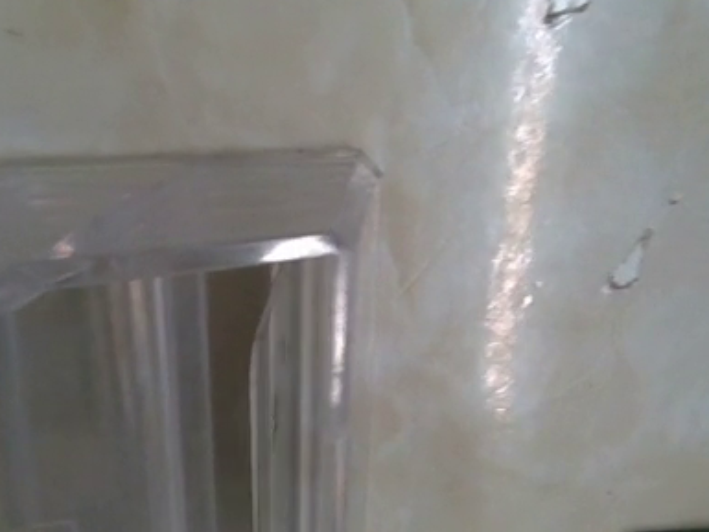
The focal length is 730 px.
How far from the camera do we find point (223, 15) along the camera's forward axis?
11.0 cm

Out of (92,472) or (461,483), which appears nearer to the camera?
(92,472)

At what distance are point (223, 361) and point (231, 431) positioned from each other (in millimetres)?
14

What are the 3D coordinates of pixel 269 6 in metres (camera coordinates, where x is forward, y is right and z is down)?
(0.111, -0.013, -0.039)

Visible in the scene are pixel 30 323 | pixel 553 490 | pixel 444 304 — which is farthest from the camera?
pixel 553 490

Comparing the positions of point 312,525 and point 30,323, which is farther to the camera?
point 312,525

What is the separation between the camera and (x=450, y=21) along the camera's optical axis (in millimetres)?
120

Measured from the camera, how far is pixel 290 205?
0.112 m

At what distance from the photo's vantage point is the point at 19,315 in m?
0.113

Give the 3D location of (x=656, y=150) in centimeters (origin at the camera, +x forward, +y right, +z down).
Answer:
(13.8, 5.4, -2.1)

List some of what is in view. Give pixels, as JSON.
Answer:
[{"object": "clear box", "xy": [155, 348]}]

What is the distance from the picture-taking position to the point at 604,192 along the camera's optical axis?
13.7 centimetres

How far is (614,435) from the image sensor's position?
156 millimetres

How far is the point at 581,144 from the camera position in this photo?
13.3 cm

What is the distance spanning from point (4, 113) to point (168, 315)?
41 mm

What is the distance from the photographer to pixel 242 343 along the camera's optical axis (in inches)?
4.91

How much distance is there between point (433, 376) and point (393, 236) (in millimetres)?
29
